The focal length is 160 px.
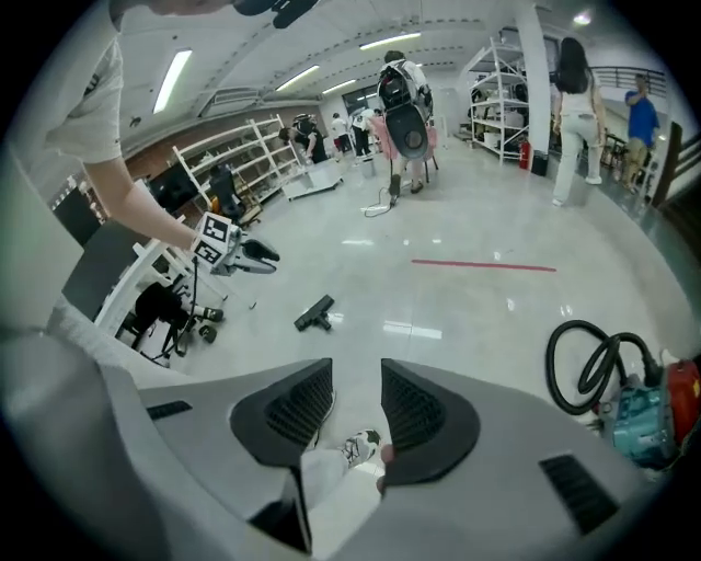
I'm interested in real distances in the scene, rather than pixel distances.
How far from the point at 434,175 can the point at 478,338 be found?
213.9 cm

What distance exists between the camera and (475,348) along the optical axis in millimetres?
555

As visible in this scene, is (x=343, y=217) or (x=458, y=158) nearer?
(x=343, y=217)

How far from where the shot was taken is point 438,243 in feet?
3.33

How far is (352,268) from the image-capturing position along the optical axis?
3.566 ft

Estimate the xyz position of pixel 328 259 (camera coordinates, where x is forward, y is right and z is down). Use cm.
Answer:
(123.7, -18.8, -14.4)

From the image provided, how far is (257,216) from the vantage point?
2.96m

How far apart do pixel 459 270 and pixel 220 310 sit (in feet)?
5.57

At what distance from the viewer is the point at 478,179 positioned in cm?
154.9

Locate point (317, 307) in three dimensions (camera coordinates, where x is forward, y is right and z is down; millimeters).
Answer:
(897, -198, 161)

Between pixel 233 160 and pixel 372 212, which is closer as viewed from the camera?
pixel 372 212

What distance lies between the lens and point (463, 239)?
975 millimetres

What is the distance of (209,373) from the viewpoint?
0.83 m

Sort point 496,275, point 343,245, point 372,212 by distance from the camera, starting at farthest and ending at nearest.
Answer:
point 372,212, point 343,245, point 496,275

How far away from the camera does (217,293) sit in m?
1.32

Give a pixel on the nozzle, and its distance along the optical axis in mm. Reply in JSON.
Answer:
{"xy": [314, 315], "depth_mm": 864}

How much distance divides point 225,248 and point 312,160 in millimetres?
2927

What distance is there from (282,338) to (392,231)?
106.5 cm
